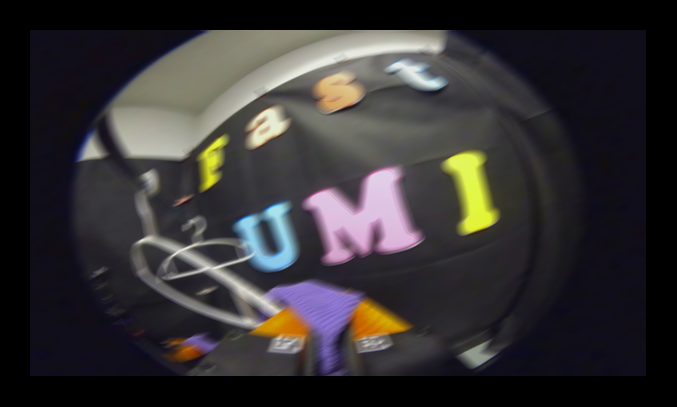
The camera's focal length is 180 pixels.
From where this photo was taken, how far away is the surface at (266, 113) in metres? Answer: 0.704 m
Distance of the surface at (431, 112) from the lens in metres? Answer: 0.492 m
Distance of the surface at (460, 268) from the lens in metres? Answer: 0.433 m
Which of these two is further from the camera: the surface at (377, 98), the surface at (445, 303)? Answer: The surface at (377, 98)
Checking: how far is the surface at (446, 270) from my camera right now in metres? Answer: 0.448 m
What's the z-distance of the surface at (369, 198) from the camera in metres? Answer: 0.538 m
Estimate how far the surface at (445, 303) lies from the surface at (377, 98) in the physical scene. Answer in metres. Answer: 0.917 m
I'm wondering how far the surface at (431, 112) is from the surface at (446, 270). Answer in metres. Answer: 0.636 m
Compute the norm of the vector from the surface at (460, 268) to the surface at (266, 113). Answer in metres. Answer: 1.111 m
